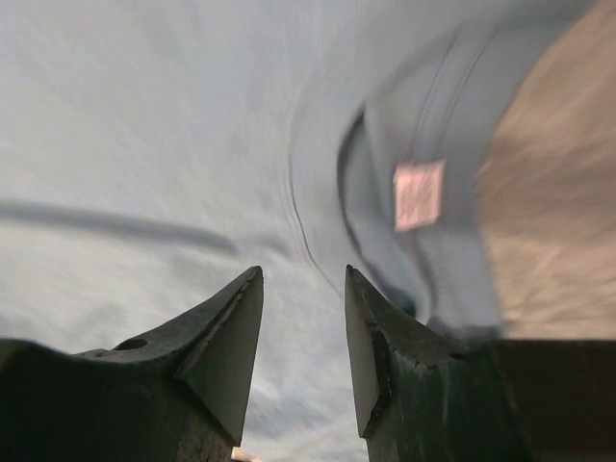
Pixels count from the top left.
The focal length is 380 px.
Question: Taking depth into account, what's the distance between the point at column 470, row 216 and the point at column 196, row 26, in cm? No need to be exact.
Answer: 14 cm.

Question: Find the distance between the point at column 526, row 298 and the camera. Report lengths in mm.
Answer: 184 mm.

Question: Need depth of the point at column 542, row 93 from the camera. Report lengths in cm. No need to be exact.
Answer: 14 cm.

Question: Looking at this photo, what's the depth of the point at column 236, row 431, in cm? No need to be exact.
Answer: 10 cm.

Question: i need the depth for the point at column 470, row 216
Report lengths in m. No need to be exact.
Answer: 0.17 m.

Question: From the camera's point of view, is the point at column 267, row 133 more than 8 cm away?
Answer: Yes.

